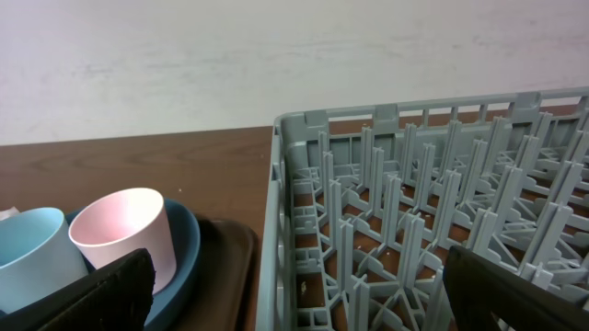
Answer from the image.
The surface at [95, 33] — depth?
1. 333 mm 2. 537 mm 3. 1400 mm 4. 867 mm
2
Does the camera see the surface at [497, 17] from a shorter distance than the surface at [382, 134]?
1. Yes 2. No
2
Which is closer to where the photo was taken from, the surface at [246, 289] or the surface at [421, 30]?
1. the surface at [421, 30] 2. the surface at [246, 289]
2
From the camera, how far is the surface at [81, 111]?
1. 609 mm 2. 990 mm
1
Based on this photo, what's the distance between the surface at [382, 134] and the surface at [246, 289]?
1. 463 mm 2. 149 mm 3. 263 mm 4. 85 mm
3
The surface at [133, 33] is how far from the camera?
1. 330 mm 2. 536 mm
2
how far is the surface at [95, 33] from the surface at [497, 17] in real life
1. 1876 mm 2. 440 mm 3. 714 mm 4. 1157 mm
3
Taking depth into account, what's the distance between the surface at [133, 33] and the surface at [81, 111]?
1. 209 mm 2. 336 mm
1
